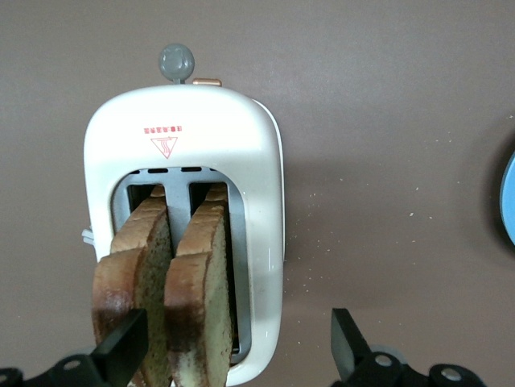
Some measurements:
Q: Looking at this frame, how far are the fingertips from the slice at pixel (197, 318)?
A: Approximately 1.0 inches.
